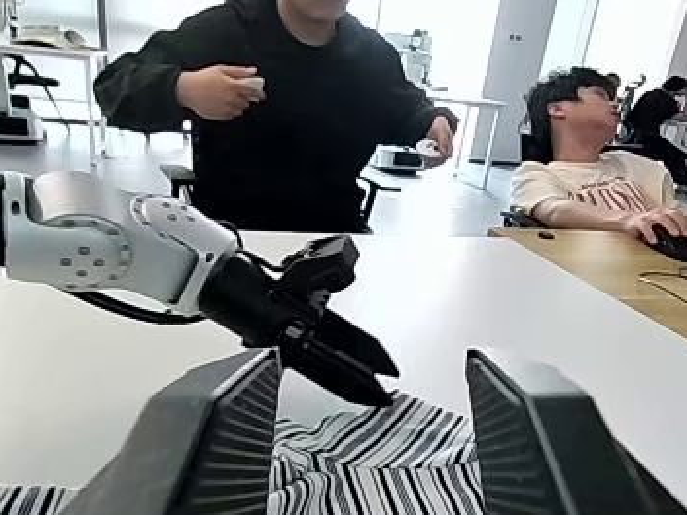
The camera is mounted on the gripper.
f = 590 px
Which is nearer in depth, the spot at (263, 401) or the spot at (18, 494)? -> the spot at (263, 401)
If I'm looking through this camera, how far away is the spot at (53, 370)? Round it. -> 43 centimeters
Checking: how far is the spot at (436, 311) from my camera right now? Round it. -> 60 centimeters
How far does the spot at (495, 379) lie from the point of view of this shot? Round it. -> 8 centimeters
What's the depth to the spot at (183, 510)? Round it. -> 6 centimeters
